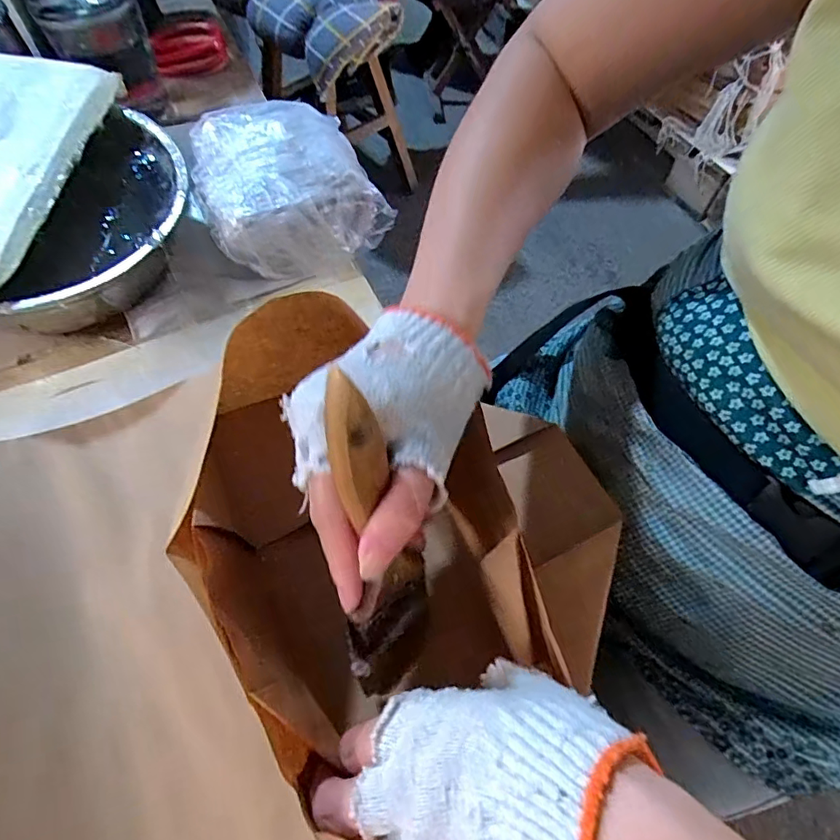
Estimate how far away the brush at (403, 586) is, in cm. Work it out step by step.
Opposite edges: (341, 371), (379, 697)
Physical size across the view ≈ 14.6 cm
Apparent size = sqrt((379 - 341)^2 + (697 - 371)^2) = 328 px
Focal length ≈ 530 px
Depth = focal length * physical size / apparent size = 530 * 14.6 / 328 = 23.6 cm
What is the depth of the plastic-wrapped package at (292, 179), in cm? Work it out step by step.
Opposite edges: (201, 210), (395, 210)
Physical size across the view ≈ 16.1 cm
Apparent size = 395 - 201 = 194 px
Depth = focal length * physical size / apparent size = 530 * 16.1 / 194 = 44.0 cm
